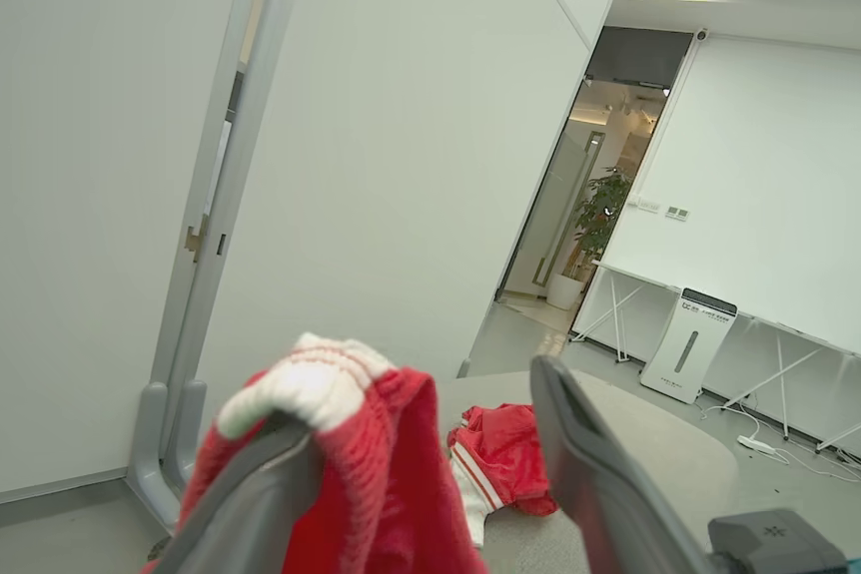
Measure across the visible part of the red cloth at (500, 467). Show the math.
True size ≈ 11.1 cm
Edges: (486, 408), (510, 504)
Size in pixels = √((510 - 486)² + (504 - 408)²) = 99 px
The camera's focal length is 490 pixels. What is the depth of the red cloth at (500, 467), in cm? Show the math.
Distance = focal length · true size / size in pixels = 490 · 11.1 / 99 = 54.9 cm
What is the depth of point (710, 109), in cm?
358.4
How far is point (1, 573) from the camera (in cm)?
63.6
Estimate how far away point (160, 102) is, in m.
0.63
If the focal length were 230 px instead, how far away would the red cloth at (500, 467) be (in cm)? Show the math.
Distance = focal length · true size / size in pixels = 230 · 11.1 / 99 = 25.8 cm
